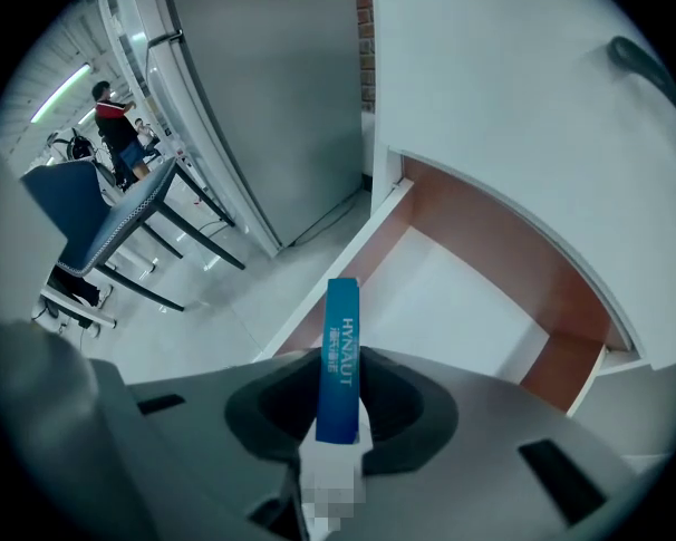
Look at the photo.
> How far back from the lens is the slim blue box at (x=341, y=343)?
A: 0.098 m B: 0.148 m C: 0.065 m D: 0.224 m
A: 0.098 m
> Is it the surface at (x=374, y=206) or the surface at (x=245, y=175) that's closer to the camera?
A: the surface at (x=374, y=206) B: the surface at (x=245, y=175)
A: the surface at (x=374, y=206)
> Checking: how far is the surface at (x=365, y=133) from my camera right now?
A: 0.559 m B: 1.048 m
A: 0.559 m
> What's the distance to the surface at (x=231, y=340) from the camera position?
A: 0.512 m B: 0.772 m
A: 0.512 m
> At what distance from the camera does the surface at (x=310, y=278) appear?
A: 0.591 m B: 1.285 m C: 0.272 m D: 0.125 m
A: 0.591 m
